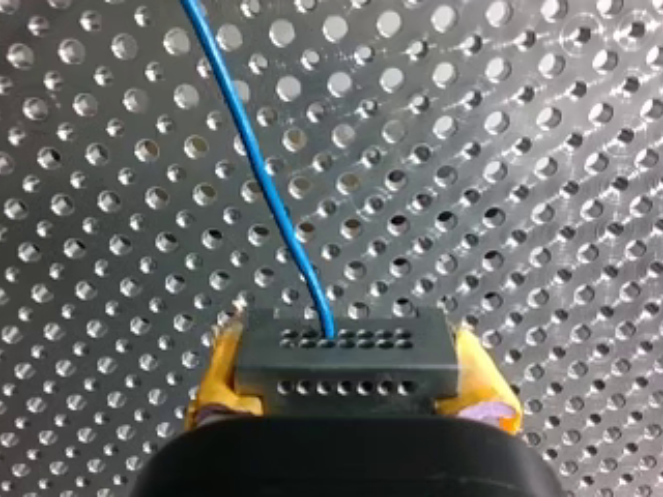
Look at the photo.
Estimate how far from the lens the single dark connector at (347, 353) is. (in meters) 0.116
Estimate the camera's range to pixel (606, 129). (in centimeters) 24.9
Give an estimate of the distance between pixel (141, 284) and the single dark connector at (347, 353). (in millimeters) 184
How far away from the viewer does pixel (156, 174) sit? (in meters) 0.258
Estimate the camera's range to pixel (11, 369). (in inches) 11.7
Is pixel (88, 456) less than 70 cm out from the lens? yes
